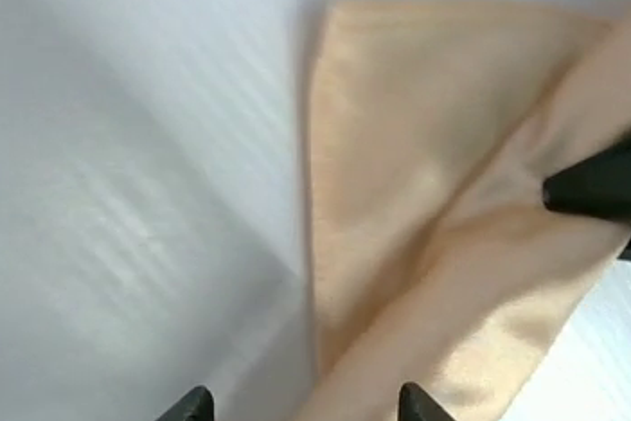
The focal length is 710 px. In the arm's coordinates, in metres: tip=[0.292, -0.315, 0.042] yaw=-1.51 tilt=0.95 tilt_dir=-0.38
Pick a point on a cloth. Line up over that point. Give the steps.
Cloth: pixel (450, 105)
Going straight down, the gripper lands at: (231, 375)
Error right in the image: about 0.071 m
Error up in the image: about 0.075 m
Image right, in the arm's axes = (cos(yaw), sin(yaw)) = (cos(-1.51), sin(-1.51)) = (0.061, -0.998)
Image up, in the arm's axes = (-sin(yaw), cos(yaw)) = (0.998, 0.061)
Move = error right * image right + error up * image up = 0.071 * (0.061, -0.998) + 0.075 * (0.998, 0.061) = (0.079, -0.066) m
Target = tip + move = (0.292, -0.315) + (0.079, -0.066) = (0.371, -0.381) m
Length of the move = sqrt(0.079^2 + (-0.066)^2) = 0.103 m
Lined up before the move (within 0.02 m)? 0.103 >= 0.02, so no
